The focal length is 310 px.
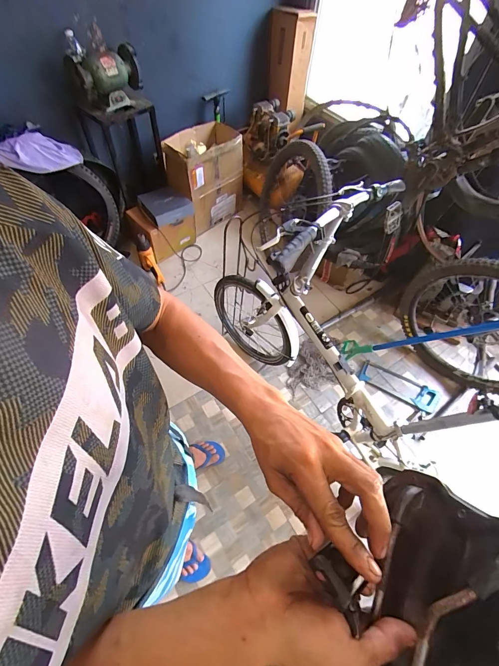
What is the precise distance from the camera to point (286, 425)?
30.6 cm

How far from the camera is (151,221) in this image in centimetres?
169.5

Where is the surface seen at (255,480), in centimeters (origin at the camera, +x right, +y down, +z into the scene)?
(2.6, 60.5, 129.5)

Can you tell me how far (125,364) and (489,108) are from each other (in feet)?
4.31

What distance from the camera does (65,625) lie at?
213mm

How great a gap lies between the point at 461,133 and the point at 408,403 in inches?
43.05

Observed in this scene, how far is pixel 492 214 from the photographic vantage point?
1034 millimetres

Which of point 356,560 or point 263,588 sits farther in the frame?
point 263,588

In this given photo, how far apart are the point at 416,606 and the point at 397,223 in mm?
1224

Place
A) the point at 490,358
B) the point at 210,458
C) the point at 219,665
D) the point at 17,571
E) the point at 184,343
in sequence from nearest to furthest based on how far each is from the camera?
the point at 17,571
the point at 219,665
the point at 184,343
the point at 210,458
the point at 490,358

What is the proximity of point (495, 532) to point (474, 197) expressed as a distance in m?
1.16

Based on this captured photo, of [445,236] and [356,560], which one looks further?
[445,236]

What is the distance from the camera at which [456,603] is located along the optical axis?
8.52 inches

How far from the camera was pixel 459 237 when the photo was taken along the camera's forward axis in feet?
4.46

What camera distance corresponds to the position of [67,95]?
4.453ft

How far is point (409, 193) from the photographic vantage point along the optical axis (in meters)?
1.14

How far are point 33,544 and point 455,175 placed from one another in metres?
1.34

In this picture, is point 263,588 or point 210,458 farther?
point 210,458

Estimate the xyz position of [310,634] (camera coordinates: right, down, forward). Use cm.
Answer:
(4.4, 22.0, 22.9)

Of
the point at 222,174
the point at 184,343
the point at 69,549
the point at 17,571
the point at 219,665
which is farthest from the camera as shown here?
the point at 222,174

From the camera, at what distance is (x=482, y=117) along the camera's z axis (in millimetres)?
1001

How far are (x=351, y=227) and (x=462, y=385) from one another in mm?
921

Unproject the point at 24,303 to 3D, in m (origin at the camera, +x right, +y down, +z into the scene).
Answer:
(-0.150, -0.020, 0.210)
